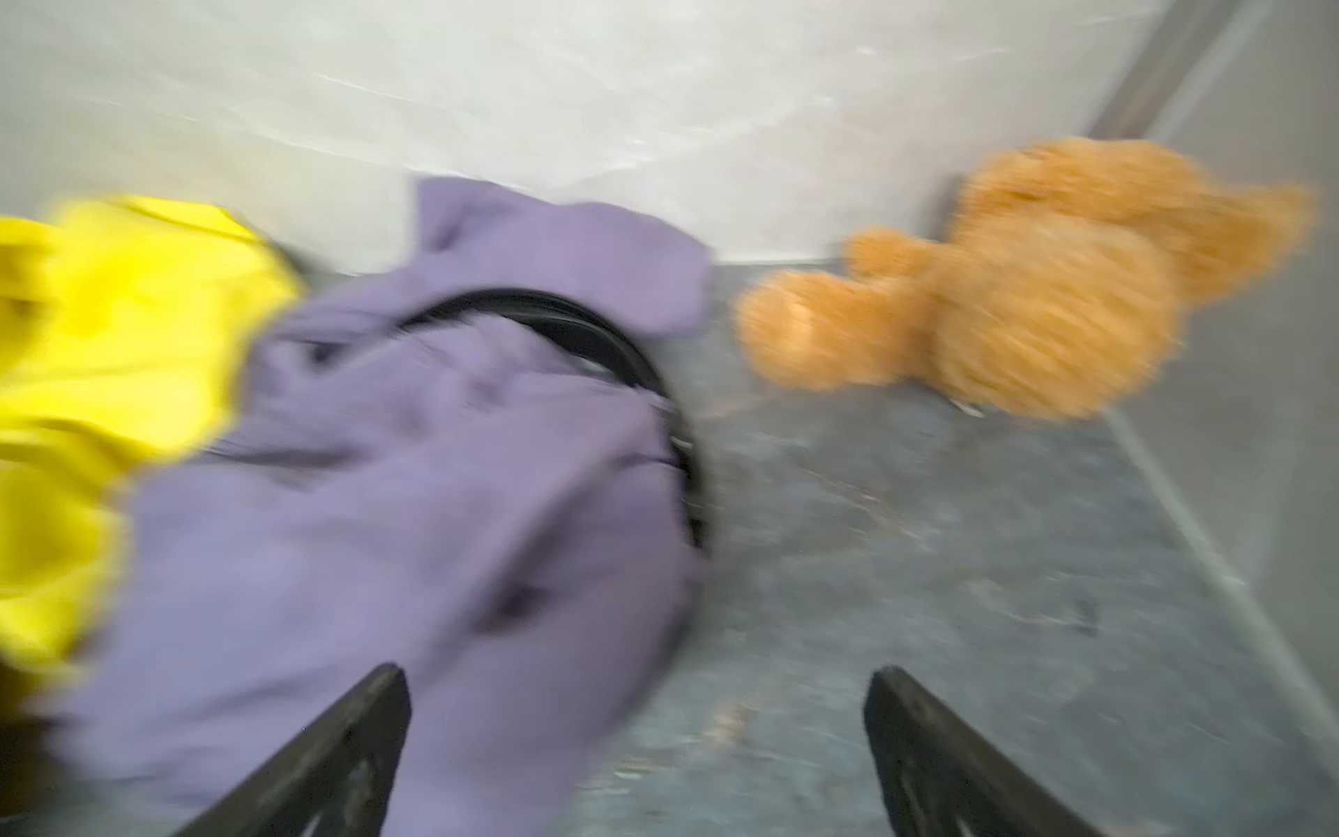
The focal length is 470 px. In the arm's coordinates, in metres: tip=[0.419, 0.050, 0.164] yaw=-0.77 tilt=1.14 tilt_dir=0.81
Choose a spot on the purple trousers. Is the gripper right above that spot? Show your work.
Purple trousers: pixel (407, 506)
Where the gripper would land: (654, 762)
Error right in the picture ~ -0.099 m
Error up in the picture ~ 0.072 m
Picture right, in the arm's axes = (cos(yaw), sin(yaw)) = (cos(-0.77), sin(-0.77)) = (0.718, -0.696)
Picture up, in the arm's axes = (-sin(yaw), cos(yaw)) = (0.696, 0.718)
Move = error right * picture right + error up * picture up = -0.099 * (0.718, -0.696) + 0.072 * (0.696, 0.718) = (-0.021, 0.121) m
Target = tip + move = (0.419, 0.050) + (-0.021, 0.121) = (0.398, 0.171) m
Length of the move = sqrt((-0.021)**2 + 0.121**2) = 0.123 m
Lined up (within 0.02 m)? 0.123 >= 0.02, so no
